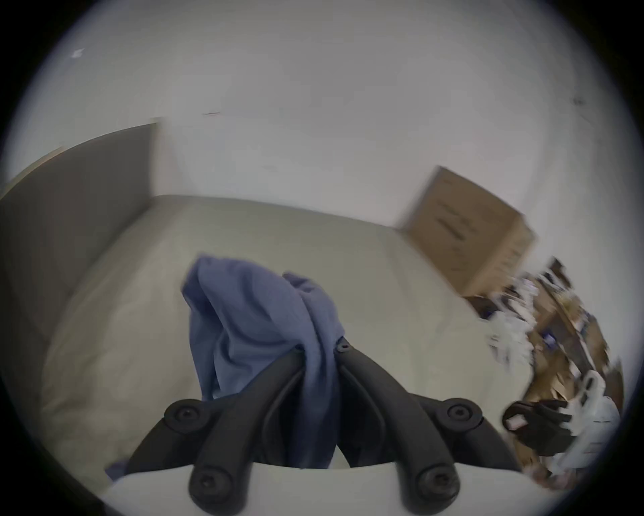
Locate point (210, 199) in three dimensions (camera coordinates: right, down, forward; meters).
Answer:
(-0.541, -0.287, 0.799)

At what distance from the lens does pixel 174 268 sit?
0.429 meters

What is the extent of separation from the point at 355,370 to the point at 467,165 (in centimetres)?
146.3

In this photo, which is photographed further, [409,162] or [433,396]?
[409,162]

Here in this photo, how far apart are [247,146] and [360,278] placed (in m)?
0.724

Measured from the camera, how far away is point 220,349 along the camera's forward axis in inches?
5.27

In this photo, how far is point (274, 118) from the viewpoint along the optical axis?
649mm

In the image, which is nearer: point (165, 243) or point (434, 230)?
point (165, 243)

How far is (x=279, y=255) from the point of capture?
61.8 centimetres

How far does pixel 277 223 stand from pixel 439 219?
86.8 cm

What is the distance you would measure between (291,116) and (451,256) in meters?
1.010

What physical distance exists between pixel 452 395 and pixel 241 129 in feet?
3.929

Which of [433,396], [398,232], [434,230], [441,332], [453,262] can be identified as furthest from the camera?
[398,232]

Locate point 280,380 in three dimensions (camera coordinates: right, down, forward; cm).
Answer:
(-1.7, 5.0, 6.7)

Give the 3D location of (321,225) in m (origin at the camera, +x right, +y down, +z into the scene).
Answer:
(-0.005, -0.154, 0.883)

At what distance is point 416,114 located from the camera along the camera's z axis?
716 mm

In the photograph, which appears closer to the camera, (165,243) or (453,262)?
(165,243)

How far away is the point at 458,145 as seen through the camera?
2.781 feet

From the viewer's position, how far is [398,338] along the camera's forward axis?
486 mm

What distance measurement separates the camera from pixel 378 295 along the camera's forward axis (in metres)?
0.606

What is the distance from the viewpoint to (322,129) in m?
0.724

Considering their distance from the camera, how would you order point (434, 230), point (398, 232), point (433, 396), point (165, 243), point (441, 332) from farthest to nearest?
point (398, 232)
point (434, 230)
point (441, 332)
point (165, 243)
point (433, 396)

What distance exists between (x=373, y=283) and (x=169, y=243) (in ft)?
2.333
